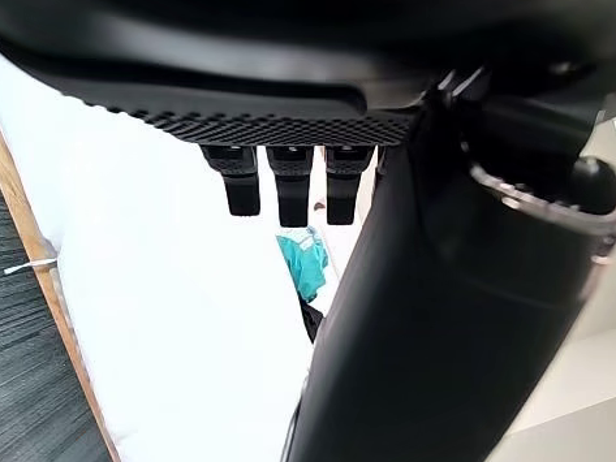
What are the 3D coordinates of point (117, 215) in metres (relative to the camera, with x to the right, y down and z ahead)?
(-0.288, -0.024, 0.611)

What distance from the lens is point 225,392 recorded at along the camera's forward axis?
2.163 feet

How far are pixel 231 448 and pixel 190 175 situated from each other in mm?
450

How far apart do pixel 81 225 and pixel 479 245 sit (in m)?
0.66

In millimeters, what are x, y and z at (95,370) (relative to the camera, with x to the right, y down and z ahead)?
(-340, 223, 656)

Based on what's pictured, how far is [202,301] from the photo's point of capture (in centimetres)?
64.1

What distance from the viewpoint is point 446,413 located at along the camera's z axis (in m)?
0.07

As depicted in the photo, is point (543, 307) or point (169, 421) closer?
point (543, 307)

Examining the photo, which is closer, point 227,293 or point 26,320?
point 227,293

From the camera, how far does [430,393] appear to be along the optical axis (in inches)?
2.77

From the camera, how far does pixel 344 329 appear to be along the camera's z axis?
0.254 feet

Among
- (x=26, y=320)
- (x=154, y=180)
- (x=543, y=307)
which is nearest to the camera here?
(x=543, y=307)

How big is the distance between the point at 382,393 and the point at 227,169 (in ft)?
0.27

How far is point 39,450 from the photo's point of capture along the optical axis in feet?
2.82

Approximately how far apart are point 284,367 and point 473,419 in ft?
2.06

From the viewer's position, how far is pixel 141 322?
635mm

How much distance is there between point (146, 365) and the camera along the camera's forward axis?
25.39 inches

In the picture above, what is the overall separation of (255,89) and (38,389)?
1084 millimetres

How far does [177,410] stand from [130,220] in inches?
12.40

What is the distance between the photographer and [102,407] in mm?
670

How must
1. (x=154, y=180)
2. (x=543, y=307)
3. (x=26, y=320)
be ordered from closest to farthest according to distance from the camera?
(x=543, y=307)
(x=154, y=180)
(x=26, y=320)

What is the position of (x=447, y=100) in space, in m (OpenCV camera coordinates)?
(0.022, -0.020, 0.060)

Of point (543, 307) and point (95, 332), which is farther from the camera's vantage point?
point (95, 332)
